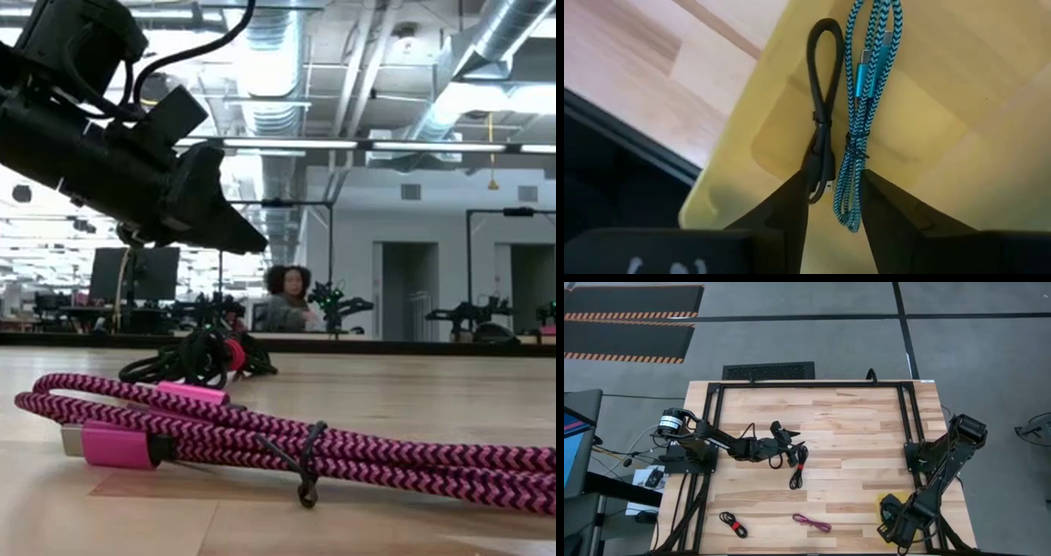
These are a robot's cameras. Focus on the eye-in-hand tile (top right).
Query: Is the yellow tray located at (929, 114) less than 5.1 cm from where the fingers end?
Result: no
